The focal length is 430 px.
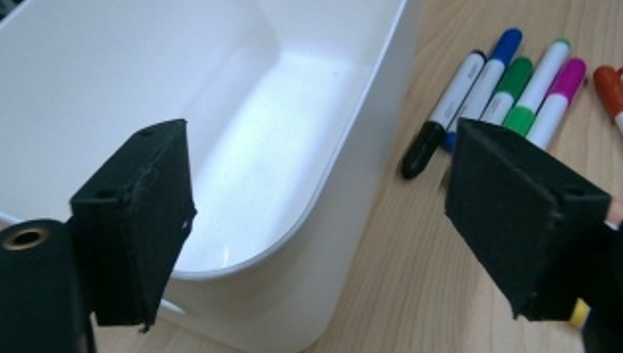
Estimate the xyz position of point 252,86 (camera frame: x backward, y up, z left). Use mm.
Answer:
(-368, 78, 51)

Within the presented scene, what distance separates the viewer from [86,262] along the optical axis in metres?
0.075

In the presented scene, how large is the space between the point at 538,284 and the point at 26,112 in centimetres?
25.5

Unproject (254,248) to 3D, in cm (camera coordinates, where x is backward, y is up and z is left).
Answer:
(-28.2, -4.7, 3.7)

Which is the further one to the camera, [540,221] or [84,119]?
[84,119]

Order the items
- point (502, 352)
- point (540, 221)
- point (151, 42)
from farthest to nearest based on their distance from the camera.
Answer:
point (151, 42), point (502, 352), point (540, 221)

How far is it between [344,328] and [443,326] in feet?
0.182

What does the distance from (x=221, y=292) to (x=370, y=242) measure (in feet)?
0.524

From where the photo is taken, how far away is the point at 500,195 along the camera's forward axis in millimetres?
90

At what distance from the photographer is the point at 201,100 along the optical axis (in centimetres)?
33.5

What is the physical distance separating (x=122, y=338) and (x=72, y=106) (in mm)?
143

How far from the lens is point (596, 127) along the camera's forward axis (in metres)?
0.316

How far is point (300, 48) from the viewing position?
0.369m

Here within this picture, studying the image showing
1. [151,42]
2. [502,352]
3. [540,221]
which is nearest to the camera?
[540,221]

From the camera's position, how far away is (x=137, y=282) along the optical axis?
7.7cm

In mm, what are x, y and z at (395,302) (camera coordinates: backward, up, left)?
(-255, -73, -49)

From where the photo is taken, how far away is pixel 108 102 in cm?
27.1

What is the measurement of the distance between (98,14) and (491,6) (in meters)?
0.337

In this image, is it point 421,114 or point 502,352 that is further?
point 421,114

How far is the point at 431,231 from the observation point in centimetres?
28.0

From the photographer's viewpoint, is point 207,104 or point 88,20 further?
point 207,104

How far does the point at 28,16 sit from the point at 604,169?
0.367 metres

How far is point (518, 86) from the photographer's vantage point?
1.066ft
